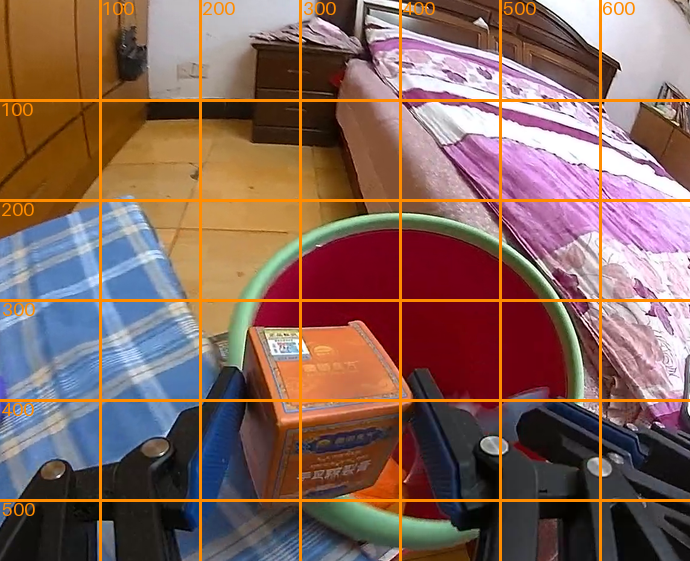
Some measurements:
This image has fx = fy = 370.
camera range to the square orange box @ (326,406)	0.10 m
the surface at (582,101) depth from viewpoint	1.73 m
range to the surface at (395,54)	1.44 m
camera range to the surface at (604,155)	1.09 m
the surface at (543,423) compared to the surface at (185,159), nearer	the surface at (543,423)
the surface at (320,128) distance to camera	1.72 m
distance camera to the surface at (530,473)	0.06 m
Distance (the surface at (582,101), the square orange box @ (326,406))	2.46 m
